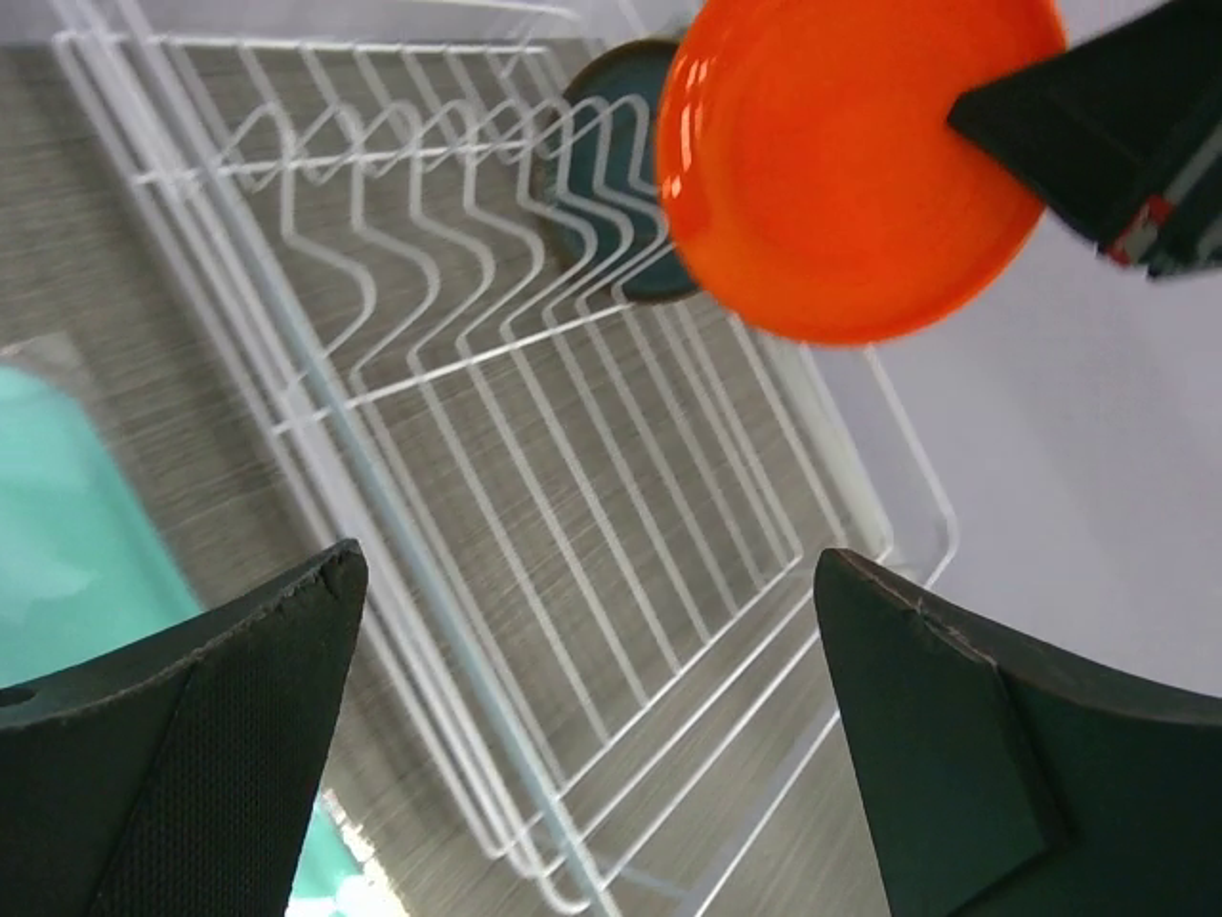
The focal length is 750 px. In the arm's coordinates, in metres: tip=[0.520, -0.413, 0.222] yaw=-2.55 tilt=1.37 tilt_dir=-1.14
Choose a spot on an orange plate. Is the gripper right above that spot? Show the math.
Orange plate: pixel (829, 209)
Going straight down, the gripper lands at: (287, 678)
Error right in the image ≈ 0.118 m
Error up in the image ≈ 0.164 m
Image right, in the arm's axes = (cos(yaw), sin(yaw)) = (cos(-2.55), sin(-2.55)) = (-0.830, -0.558)
Image up, in the arm's axes = (-sin(yaw), cos(yaw)) = (0.558, -0.830)
Move = error right × image right + error up × image up = 0.118 × (-0.830, -0.558) + 0.164 × (0.558, -0.830) = (-0.006, -0.202) m
Goal = tip + move = (0.520, -0.413) + (-0.006, -0.202) = (0.514, -0.615) m
Distance to move = √((-0.006)² + (-0.202)²) = 0.202 m
Lined up (within 0.02 m)? 0.202 ≥ 0.02, so no
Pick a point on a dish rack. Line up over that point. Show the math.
Dish rack: pixel (655, 467)
Going straight down, the gripper lands at: (287, 678)
Error right in the image ≈ 0.190 m
Error up in the image ≈ 0.142 m
Image right, in the arm's axes = (cos(yaw), sin(yaw)) = (cos(-2.55), sin(-2.55)) = (-0.830, -0.558)
Image up, in the arm's axes = (-sin(yaw), cos(yaw)) = (0.558, -0.830)
Move = error right × image right + error up × image up = 0.190 × (-0.830, -0.558) + 0.142 × (0.558, -0.830) = (-0.078, -0.224) m
Goal = tip + move = (0.520, -0.413) + (-0.078, -0.224) = (0.442, -0.637) m
Distance to move = √((-0.078)² + (-0.224)²) = 0.237 m
Lined up before moving (within 0.02 m)? 0.237 ≥ 0.02, so no
